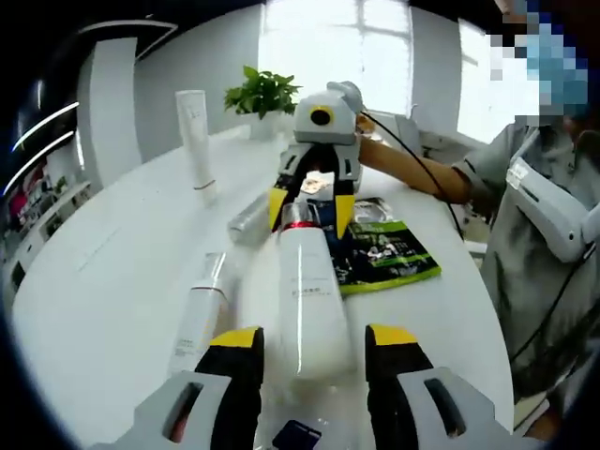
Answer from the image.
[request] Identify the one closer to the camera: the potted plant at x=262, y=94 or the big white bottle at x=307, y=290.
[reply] the big white bottle
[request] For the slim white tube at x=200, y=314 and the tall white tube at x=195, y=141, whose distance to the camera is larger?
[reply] the tall white tube
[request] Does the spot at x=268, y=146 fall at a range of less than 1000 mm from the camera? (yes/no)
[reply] yes
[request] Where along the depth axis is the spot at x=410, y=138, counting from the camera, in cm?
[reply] 108.6 cm
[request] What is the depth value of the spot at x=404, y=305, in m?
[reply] 0.150 m
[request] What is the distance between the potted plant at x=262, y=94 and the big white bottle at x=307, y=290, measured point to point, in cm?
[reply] 89.8 cm
